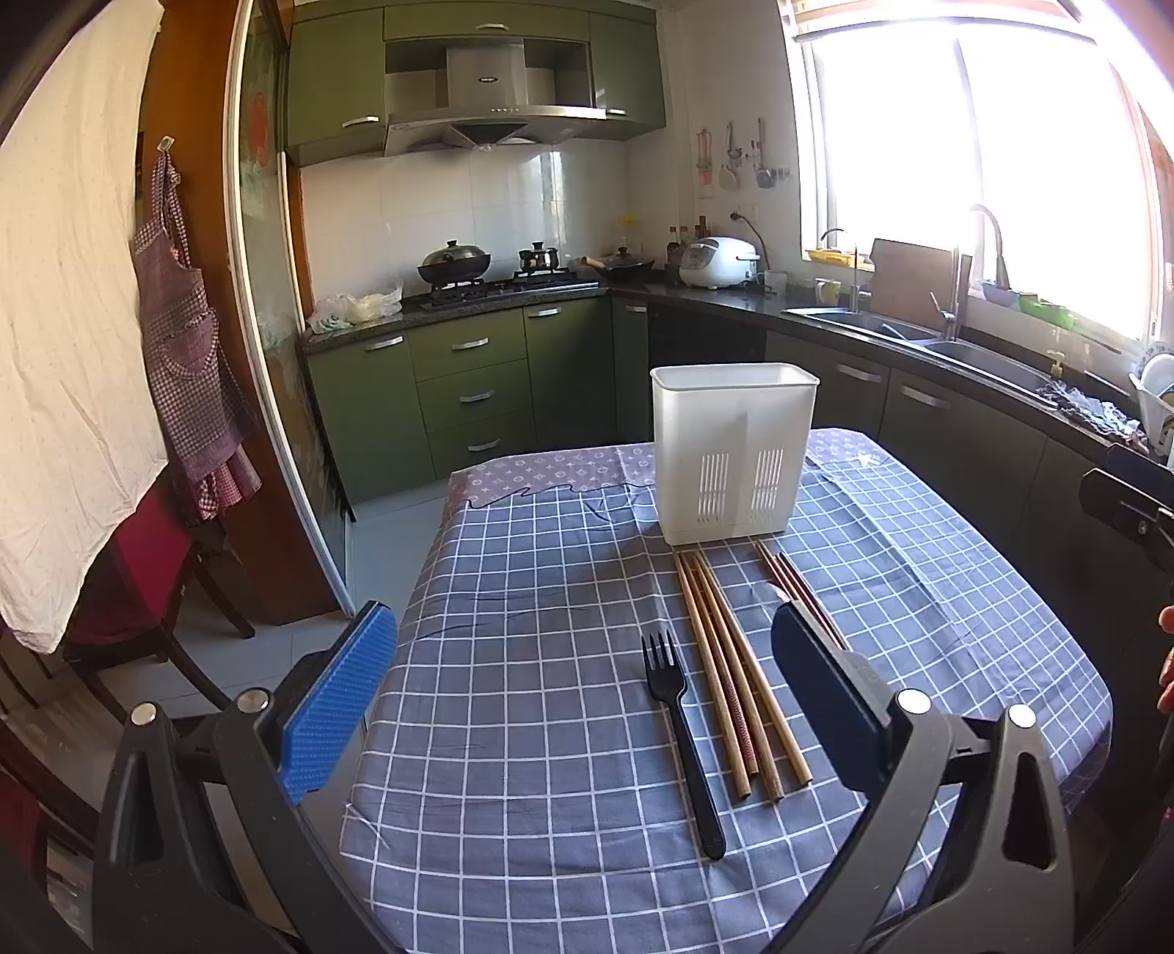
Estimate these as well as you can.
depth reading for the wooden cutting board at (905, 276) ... 43 in
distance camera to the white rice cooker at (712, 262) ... 61 in
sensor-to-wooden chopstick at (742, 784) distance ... 8 in
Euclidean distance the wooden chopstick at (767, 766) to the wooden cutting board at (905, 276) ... 60 in
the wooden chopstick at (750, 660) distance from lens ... 12 in
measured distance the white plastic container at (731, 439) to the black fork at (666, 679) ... 8 in
